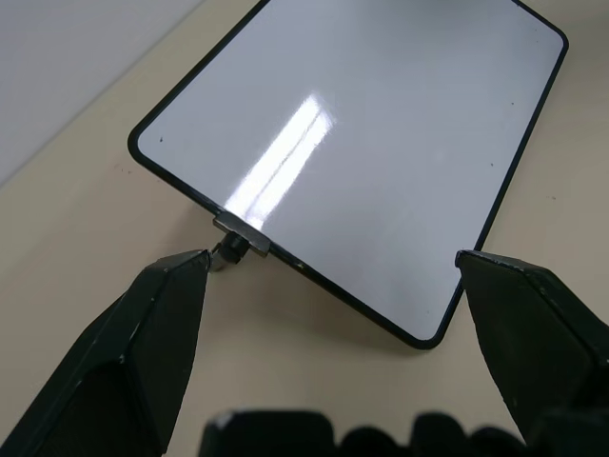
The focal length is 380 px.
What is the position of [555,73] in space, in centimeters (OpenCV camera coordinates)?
(17.7, -11.0, 26.2)

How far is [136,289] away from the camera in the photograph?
0.229ft

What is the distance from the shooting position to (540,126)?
0.836ft

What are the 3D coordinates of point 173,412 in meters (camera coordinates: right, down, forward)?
(-0.026, 0.036, 0.073)

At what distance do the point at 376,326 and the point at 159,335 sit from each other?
165 mm

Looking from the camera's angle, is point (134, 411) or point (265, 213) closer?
point (134, 411)

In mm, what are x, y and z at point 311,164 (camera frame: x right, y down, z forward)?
(3, -34, 197)

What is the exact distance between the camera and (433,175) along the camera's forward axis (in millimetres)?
215

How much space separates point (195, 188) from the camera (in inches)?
6.89

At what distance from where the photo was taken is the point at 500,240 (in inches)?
8.74

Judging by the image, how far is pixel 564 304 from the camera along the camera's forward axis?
0.067 meters

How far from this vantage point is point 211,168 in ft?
0.591

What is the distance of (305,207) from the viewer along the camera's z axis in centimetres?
19.0

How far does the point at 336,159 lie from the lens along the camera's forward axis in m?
0.202

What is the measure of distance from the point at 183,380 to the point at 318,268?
10.9 centimetres

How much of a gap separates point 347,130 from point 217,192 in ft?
0.267

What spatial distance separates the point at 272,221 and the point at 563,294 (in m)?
0.131

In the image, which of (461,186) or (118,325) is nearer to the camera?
(118,325)

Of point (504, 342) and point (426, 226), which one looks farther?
point (426, 226)

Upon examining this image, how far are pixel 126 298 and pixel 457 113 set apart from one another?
225 millimetres

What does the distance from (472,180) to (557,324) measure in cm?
17.0
